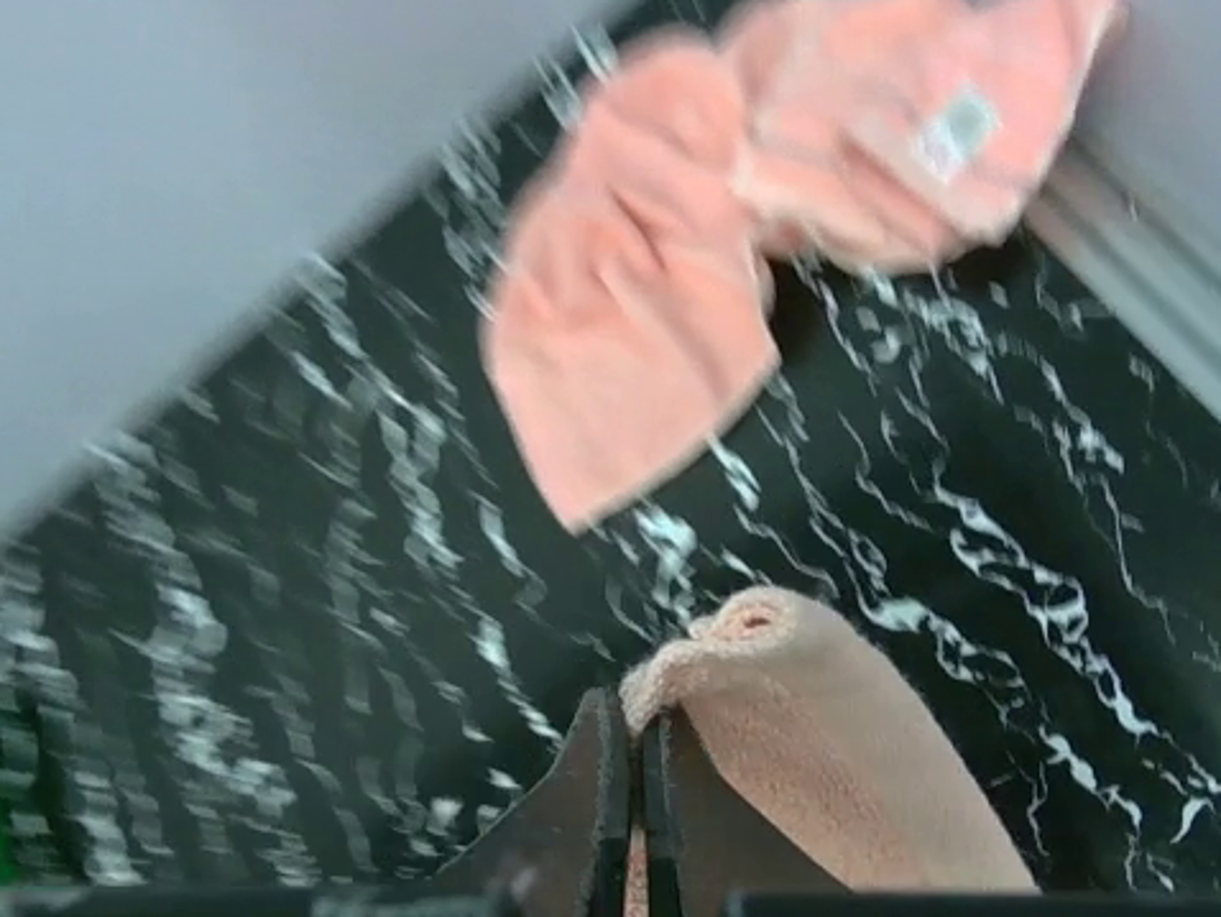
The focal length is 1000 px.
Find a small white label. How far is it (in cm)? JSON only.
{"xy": [954, 139], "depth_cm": 51.5}
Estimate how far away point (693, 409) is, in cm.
58.0
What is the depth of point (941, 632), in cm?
50.4
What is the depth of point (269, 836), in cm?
63.3
